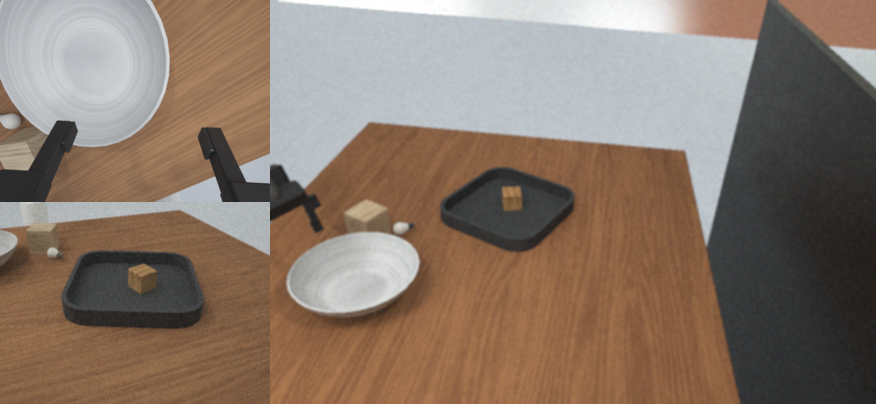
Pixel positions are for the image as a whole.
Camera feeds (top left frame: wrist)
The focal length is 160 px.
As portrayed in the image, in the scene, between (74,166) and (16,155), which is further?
(74,166)

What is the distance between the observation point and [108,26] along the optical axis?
0.191 metres

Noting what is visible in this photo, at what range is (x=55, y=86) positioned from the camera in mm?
219

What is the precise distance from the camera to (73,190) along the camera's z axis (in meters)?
0.288

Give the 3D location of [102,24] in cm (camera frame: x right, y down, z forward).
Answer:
(-3.9, -9.4, 19.1)

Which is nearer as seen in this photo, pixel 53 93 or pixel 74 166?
pixel 53 93

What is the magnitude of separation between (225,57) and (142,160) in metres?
0.184

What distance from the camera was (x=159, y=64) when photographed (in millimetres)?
167

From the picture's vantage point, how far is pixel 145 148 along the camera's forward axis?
0.240 m

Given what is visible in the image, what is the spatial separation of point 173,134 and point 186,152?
0.110 ft

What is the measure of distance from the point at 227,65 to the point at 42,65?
23.6 cm

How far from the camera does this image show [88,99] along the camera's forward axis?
0.734 ft

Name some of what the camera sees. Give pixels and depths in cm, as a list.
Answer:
- bowl (84, 65): 21.1 cm
- block (21, 148): 20.5 cm
- bulb (10, 120): 23.6 cm

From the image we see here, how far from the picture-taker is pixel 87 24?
0.194 m

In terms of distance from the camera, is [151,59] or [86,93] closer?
[151,59]

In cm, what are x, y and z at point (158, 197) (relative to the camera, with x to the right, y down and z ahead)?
(3.9, 16.3, 26.5)

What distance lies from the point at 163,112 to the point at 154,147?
0.186 feet

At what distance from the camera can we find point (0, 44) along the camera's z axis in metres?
0.176
